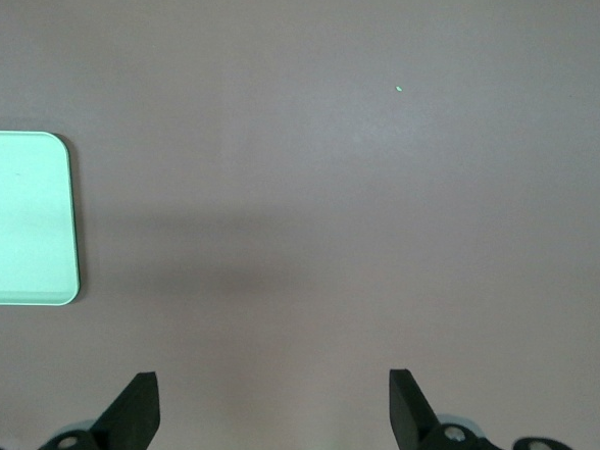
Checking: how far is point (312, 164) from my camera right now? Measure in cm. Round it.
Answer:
58 cm
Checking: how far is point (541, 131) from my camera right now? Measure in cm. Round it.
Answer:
57 cm
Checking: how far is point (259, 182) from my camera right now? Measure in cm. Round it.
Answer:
59 cm
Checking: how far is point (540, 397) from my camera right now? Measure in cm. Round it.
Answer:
65 cm
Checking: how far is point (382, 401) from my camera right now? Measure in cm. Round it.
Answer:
65 cm
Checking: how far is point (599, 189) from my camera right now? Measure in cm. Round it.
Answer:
58 cm
